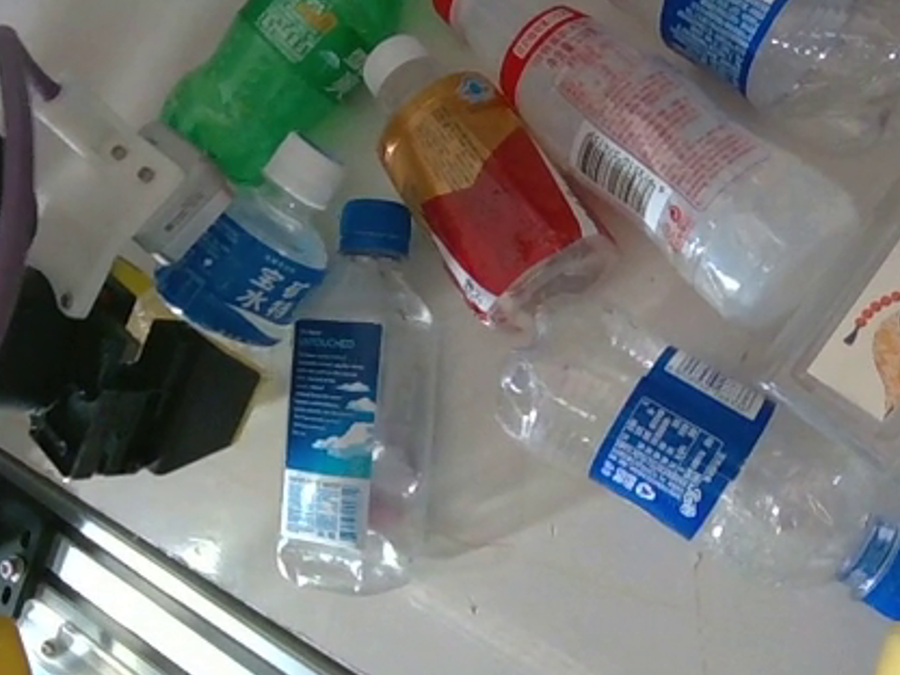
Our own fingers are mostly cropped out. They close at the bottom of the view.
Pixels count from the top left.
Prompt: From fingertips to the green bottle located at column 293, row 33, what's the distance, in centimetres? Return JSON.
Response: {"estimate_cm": 32.5}

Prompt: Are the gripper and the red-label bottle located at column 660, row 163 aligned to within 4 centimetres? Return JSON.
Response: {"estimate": false}

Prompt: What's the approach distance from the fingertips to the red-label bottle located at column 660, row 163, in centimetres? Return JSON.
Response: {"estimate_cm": 22.0}

